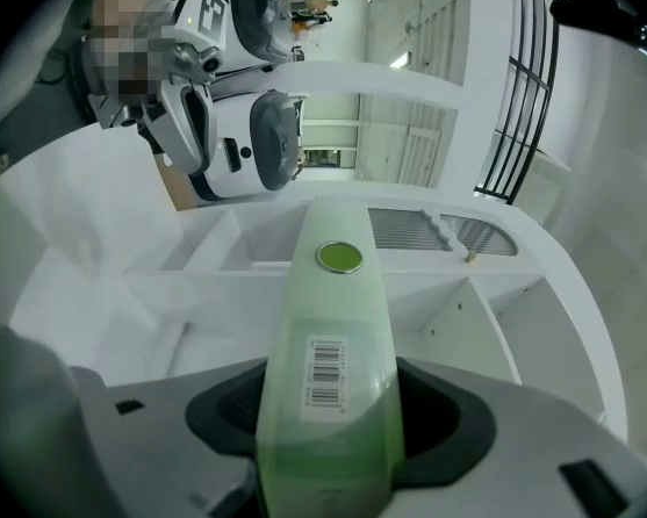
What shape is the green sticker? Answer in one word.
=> Round
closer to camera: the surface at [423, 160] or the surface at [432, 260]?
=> surface at [432, 260]
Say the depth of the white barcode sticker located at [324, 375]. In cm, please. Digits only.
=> 7.4
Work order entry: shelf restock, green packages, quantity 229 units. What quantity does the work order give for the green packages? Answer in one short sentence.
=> The work order gives a quantity of 229 units.
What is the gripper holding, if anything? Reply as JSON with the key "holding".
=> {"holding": "pale green package with a barcode"}
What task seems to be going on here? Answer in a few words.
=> Handling a product near shelves
